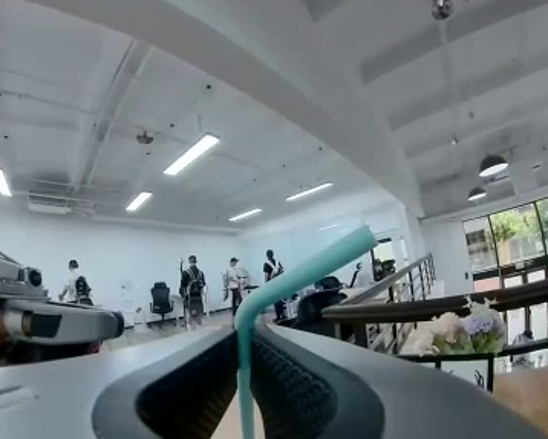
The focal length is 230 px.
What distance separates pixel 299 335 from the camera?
0.288 ft

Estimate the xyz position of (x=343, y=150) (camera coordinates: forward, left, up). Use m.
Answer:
(2.060, -0.650, 0.632)

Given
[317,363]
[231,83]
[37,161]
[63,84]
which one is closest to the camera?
[317,363]

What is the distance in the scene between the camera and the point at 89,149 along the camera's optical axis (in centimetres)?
317.7

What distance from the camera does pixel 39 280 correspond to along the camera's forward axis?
0.538 feet

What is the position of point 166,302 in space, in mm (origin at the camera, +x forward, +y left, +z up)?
(5666, 2893, -2275)

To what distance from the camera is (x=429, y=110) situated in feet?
12.297

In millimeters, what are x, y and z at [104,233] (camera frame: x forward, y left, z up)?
(5042, 4341, -379)

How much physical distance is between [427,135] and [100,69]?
19.629 ft

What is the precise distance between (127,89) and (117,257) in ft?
14.728

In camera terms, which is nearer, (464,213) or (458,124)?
(458,124)

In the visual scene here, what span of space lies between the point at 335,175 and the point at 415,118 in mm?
2343

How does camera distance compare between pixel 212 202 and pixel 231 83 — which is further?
pixel 212 202

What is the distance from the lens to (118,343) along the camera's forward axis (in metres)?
3.774

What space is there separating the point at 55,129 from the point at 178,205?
12.995ft

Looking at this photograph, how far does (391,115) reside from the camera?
4.054 meters

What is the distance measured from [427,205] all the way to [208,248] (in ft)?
22.478

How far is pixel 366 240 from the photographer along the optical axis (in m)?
0.077

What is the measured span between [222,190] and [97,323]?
6.452 m

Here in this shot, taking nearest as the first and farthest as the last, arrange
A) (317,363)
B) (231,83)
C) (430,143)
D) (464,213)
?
(317,363) → (231,83) → (430,143) → (464,213)

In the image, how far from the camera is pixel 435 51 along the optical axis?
100.30 inches

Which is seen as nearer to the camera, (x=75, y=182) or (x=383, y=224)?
(x=75, y=182)

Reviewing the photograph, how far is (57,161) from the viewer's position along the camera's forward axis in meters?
3.206
